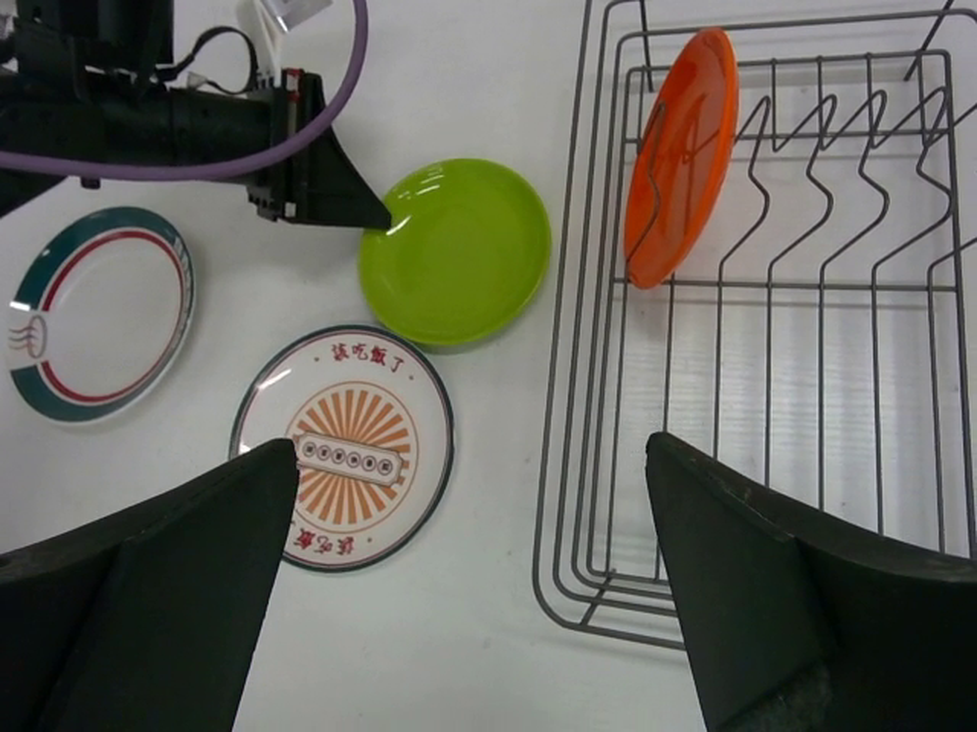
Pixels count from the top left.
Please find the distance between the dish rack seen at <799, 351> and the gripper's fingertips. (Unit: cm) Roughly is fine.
About 32 cm.
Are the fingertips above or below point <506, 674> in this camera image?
Above.
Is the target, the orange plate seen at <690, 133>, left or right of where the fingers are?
Right.
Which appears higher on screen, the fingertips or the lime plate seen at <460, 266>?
The lime plate seen at <460, 266>.
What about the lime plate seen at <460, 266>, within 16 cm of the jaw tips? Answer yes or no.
No.
